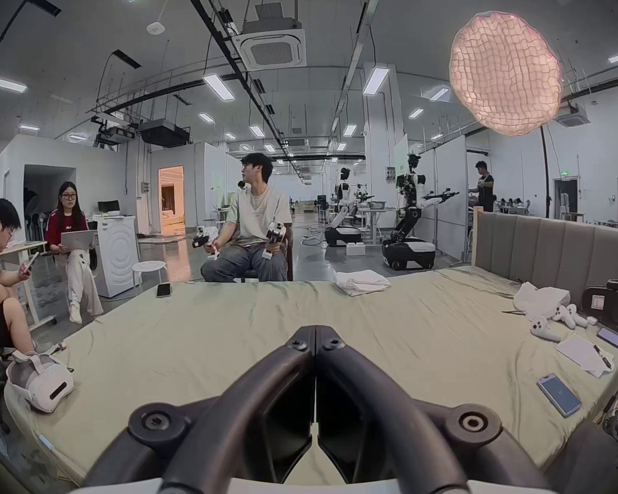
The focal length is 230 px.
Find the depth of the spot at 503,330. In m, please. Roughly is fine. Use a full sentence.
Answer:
Along the camera's viewing axis, the spot at 503,330 is 0.56 m out.
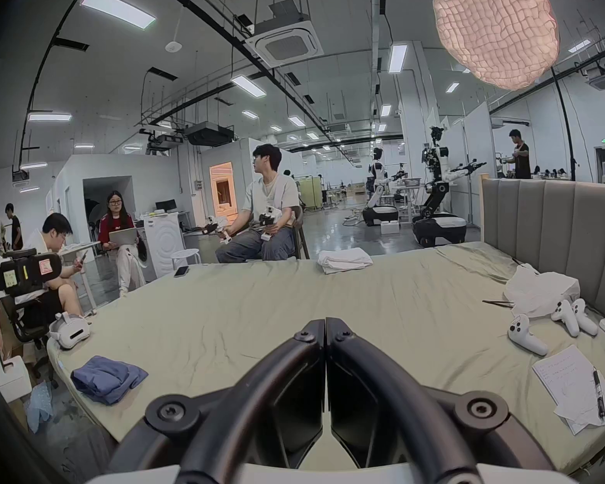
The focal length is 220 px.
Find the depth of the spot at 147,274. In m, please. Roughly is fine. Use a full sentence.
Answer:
Along the camera's viewing axis, the spot at 147,274 is 2.50 m out.
